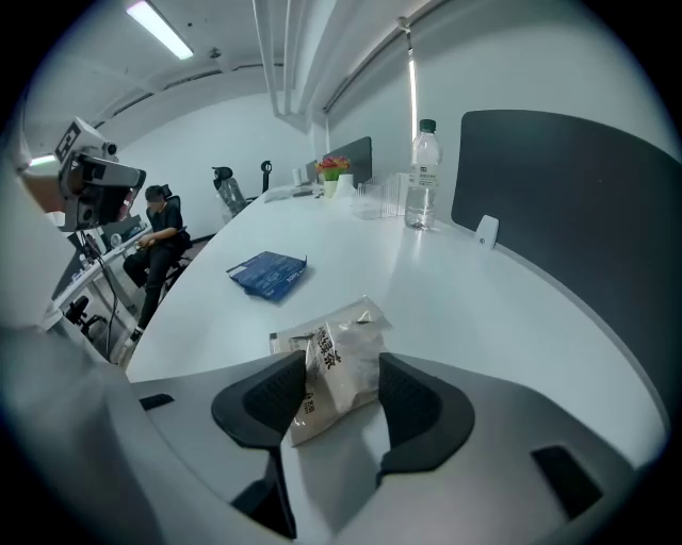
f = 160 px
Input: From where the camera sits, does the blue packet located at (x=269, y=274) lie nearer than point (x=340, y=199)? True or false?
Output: true
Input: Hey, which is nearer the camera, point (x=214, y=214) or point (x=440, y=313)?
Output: Point (x=440, y=313) is closer.
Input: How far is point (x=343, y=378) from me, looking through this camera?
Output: About 94 millimeters.
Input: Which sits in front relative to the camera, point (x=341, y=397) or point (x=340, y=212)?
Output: Point (x=341, y=397) is closer to the camera.
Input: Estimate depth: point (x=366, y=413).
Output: Estimated at 81 millimeters.
